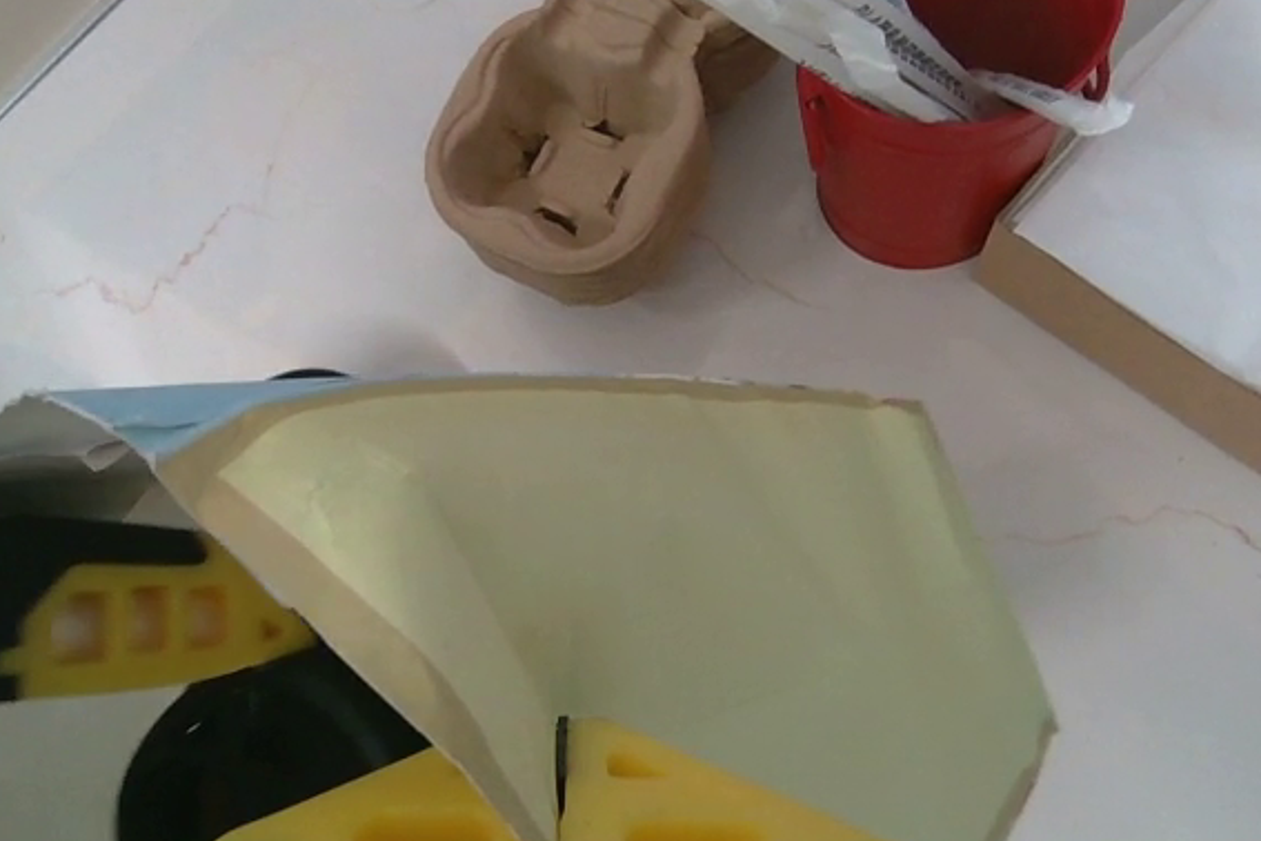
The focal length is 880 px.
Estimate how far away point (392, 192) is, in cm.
48.1
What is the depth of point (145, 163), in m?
0.539
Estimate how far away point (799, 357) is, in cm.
39.8
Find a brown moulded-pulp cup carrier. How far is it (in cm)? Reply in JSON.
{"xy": [566, 156], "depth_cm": 39.4}
